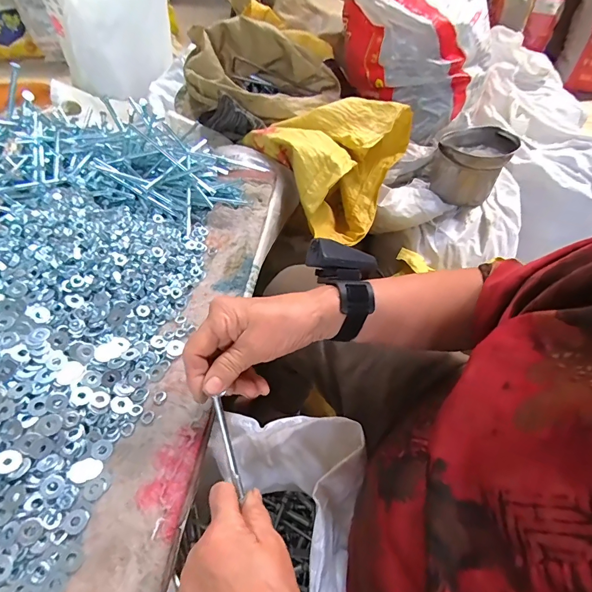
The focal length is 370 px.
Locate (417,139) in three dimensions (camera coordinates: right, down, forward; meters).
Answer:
(0.283, -0.365, 0.864)

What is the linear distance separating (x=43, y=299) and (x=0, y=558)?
239 mm

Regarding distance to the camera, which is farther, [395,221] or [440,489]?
[395,221]

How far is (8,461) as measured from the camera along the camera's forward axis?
12.90 inches

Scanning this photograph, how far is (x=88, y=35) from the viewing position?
3.353 ft

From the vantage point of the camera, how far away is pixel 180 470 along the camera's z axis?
340mm

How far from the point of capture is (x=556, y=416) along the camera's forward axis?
0.688 ft

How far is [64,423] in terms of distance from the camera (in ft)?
1.162

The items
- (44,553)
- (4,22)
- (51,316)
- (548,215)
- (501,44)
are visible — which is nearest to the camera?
(44,553)

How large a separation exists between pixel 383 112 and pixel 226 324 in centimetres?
52.0

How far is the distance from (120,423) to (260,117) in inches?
22.96

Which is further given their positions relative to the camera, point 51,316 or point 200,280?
point 200,280

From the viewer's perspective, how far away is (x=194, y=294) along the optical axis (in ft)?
1.533

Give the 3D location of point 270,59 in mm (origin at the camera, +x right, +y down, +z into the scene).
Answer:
(-52, -484, 758)

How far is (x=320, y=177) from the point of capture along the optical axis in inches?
22.41

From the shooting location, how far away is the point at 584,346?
8.83 inches

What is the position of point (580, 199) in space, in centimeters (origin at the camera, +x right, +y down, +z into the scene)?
(70.3, -23.8, 91.6)

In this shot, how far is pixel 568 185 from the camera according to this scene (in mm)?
906

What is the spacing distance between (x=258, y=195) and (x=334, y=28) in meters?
0.614

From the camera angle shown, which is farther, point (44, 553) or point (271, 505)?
point (271, 505)

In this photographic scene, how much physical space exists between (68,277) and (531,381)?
1.487ft

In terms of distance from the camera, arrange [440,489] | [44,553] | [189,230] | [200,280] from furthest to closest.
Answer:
[189,230]
[200,280]
[44,553]
[440,489]

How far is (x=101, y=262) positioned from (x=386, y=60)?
0.712 m
